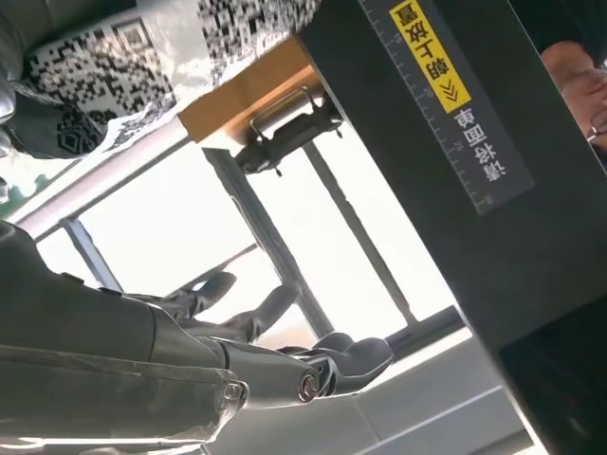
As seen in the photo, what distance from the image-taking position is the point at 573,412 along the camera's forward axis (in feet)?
1.40

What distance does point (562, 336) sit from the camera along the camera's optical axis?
16.29 inches

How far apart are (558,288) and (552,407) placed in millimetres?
126

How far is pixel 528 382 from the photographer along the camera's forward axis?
0.42m

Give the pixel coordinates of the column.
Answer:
(488,171)

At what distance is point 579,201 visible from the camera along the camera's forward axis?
1.274 ft

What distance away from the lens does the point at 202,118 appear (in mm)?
501

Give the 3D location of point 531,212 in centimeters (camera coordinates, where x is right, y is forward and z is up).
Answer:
(21.0, 38.6, 1.4)

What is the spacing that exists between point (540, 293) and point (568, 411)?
133 mm

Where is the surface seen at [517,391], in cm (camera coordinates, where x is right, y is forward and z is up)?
(21.7, 42.1, -16.7)

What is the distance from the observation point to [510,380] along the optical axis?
419 mm

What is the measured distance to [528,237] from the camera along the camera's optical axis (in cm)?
39.2

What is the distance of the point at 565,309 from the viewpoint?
1.341ft
